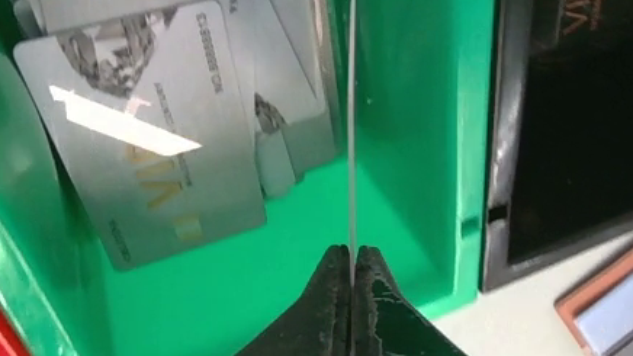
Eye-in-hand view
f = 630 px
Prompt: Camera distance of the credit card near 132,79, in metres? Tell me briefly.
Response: From the lens, the credit card near 132,79 is about 0.173m away.

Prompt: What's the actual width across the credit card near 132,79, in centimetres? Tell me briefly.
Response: The span of the credit card near 132,79 from edge to edge is 5.4cm.

